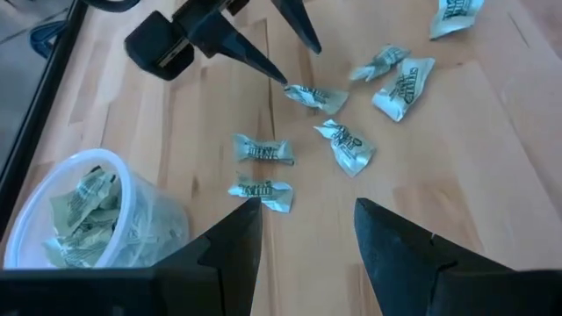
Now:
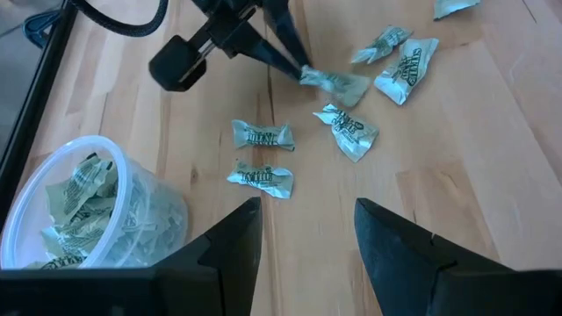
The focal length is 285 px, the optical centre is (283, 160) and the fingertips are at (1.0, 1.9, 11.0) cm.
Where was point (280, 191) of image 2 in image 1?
[280, 205]
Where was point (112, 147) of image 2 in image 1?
[116, 160]
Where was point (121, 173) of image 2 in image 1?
[125, 186]
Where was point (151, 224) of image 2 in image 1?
[153, 236]
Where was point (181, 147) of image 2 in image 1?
[182, 159]
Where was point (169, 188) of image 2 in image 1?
[170, 199]
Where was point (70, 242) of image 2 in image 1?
[73, 254]
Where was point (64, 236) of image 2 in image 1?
[67, 248]
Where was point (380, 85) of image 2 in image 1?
[378, 103]
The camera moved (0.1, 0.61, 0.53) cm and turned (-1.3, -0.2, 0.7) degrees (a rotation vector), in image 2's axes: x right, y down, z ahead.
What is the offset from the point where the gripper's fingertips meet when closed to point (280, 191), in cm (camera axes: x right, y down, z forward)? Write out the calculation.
Same point in image 1: (280, 205)
Lens distortion: small
With the camera's turn undone = (280, 205) rotated by (1.3, 0.2, -0.7) degrees = (282, 198)
Parallax in y = 198 - 191 = 7 px, too small to triangulate
Depth ≈ 22.2 cm
Right of the camera = (x - centre x) * depth / focal length = (280 - 283) * 22.2 / 285 = -0.2 cm
Down from the camera = (y - centre y) * depth / focal length = (191 - 160) * 22.2 / 285 = 2.4 cm
Offset = (right, down, depth) - fingertips = (-0.2, 2.4, 22.2) - (1.0, 1.9, 11.0) = (-1.2, 0.5, 11.2) cm
Is that point where the fingertips would close? no
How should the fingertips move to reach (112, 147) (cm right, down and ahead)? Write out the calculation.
Same point in image 1: (116, 160)
Lens distortion: small
With the camera's turn undone = (116, 160) rotated by (1.3, 0.2, -0.7) degrees = (117, 156)
Parallax in y = 156 - 147 = 9 px, too small to triangulate
Depth ≈ 19.0 cm
Right of the camera = (x - centre x) * depth / focal length = (112 - 283) * 19.0 / 285 = -11.4 cm
Down from the camera = (y - centre y) * depth / focal length = (147 - 160) * 19.0 / 285 = -0.9 cm
Offset = (right, down, depth) - fingertips = (-11.4, -0.9, 19.0) - (1.0, 1.9, 11.0) = (-12.4, -2.8, 8.0) cm
Is that point where the fingertips would close? no
